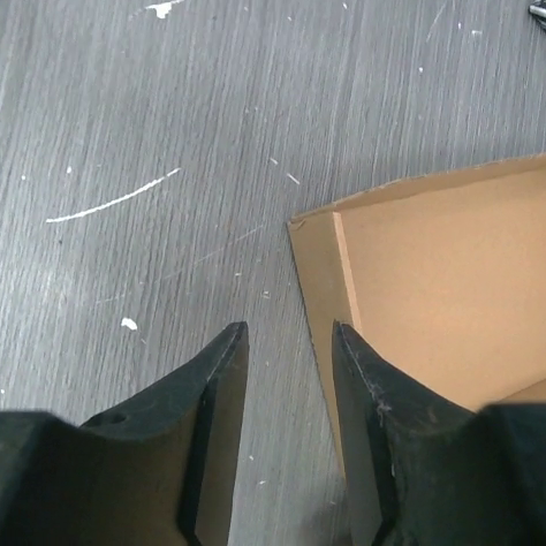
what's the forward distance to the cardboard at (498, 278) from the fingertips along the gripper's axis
The cardboard at (498, 278) is 15.2 centimeters ahead.
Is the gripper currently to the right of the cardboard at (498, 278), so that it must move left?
no
